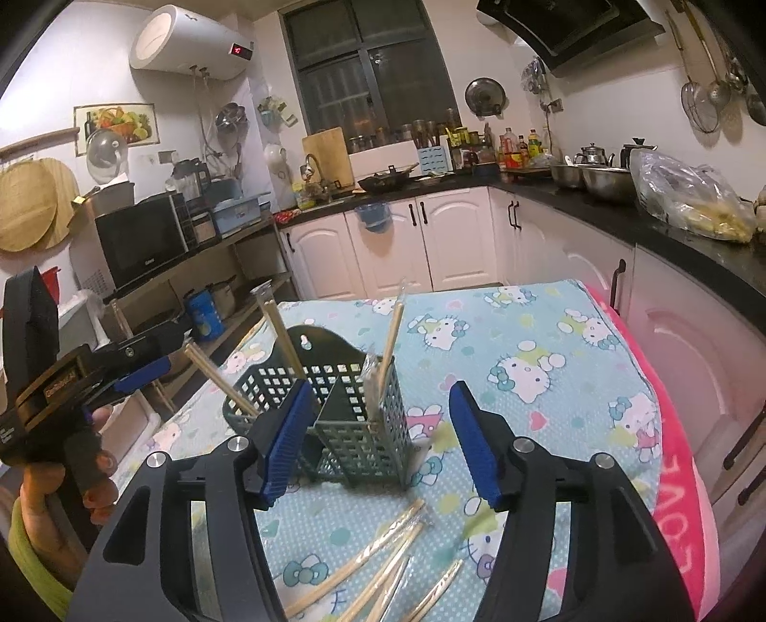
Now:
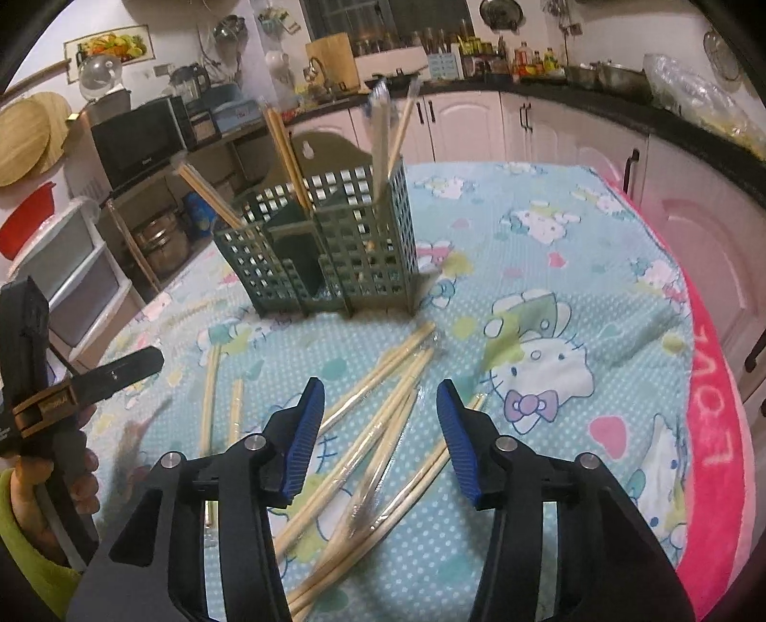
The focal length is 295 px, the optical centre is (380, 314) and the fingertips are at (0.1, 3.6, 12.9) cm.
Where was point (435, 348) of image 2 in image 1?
[424, 523]
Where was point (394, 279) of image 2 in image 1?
[388, 467]
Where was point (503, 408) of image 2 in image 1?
[476, 569]
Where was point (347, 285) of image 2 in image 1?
[347, 467]
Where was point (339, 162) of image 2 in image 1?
[336, 357]
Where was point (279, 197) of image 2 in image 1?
[281, 376]
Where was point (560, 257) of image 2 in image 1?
[541, 415]
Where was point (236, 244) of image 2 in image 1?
[245, 423]
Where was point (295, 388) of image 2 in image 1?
[308, 549]
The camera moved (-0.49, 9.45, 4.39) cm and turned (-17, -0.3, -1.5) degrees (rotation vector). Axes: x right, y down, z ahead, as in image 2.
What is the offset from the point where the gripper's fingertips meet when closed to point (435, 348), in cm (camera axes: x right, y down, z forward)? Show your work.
Match in image 1: (424, 523)
Lens distortion: too large to triangulate
Depth by eye ≈ 22.2 cm
Right of the camera = (x − centre x) × depth ÷ focal length = (435 − 380) × 22.2 ÷ 295 = 4.1 cm
Down from the camera = (y − centre y) × depth ÷ focal length = (348 − 314) × 22.2 ÷ 295 = 2.6 cm
From the fingertips = (right, down, depth) − fingertips = (4.1, 2.6, 22.2) − (0.1, 3.6, 12.9) = (4.0, -1.0, 9.3) cm
If I closed now, would that point be between the fingertips? no
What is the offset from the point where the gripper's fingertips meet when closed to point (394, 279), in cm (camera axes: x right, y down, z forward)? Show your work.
Match in image 1: (388, 467)
Lens distortion: too large to triangulate
Depth by eye ≈ 24.1 cm
Right of the camera = (x − centre x) × depth ÷ focal length = (394 − 380) × 24.1 ÷ 295 = 1.1 cm
Down from the camera = (y − centre y) × depth ÷ focal length = (279 − 314) × 24.1 ÷ 295 = -2.9 cm
From the fingertips = (right, down, depth) − fingertips = (1.1, -2.9, 24.1) − (0.1, 3.6, 12.9) = (1.0, -6.5, 11.2) cm
If I closed now, would that point be between the fingertips? no
